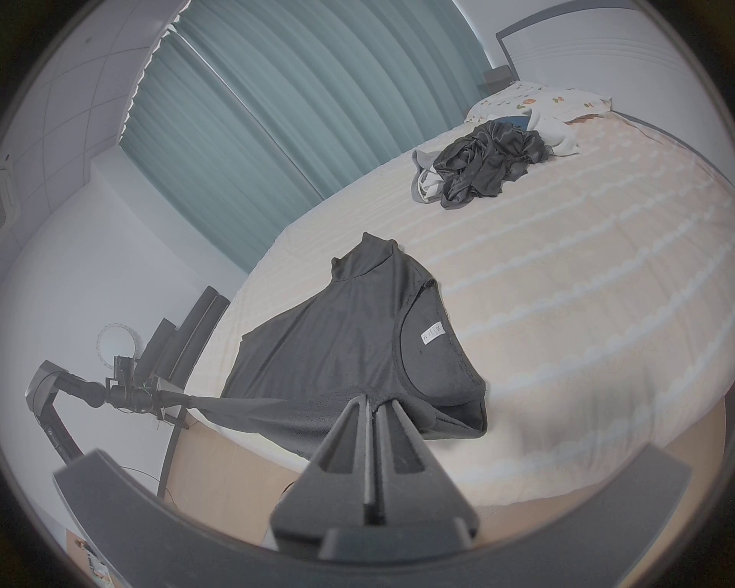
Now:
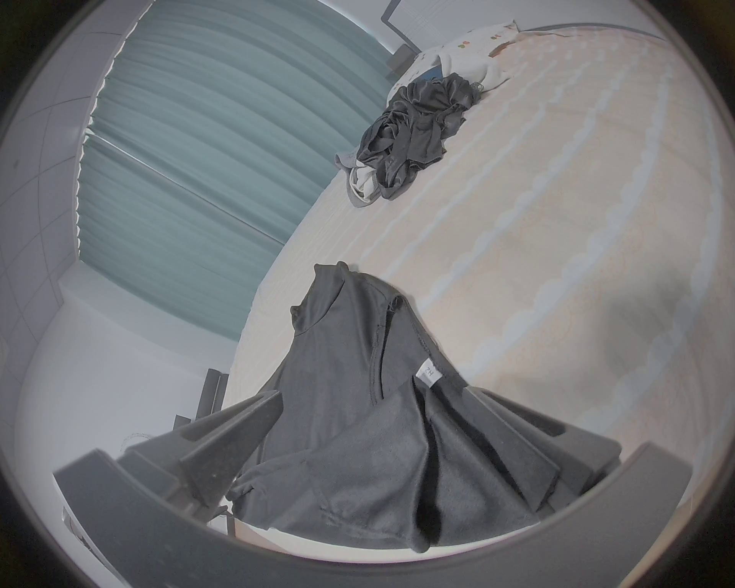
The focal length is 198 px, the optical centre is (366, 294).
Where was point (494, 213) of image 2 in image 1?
[512, 254]
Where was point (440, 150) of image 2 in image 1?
[498, 189]
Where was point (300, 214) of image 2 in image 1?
[349, 177]
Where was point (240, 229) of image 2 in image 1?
[288, 169]
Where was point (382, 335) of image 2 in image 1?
[411, 300]
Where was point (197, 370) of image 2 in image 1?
[197, 283]
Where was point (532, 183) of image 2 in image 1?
[544, 246]
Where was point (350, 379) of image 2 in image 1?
[378, 322]
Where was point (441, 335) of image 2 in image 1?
[451, 312]
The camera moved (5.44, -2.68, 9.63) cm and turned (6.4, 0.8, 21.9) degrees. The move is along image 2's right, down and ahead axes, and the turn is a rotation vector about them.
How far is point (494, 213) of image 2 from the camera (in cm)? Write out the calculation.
In image 1: (512, 254)
Lens distortion: too large to triangulate
Estimated depth ≈ 16.2 cm
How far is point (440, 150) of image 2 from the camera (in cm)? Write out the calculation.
In image 1: (498, 189)
Lens distortion: too large to triangulate
Estimated depth ≈ 27.4 cm
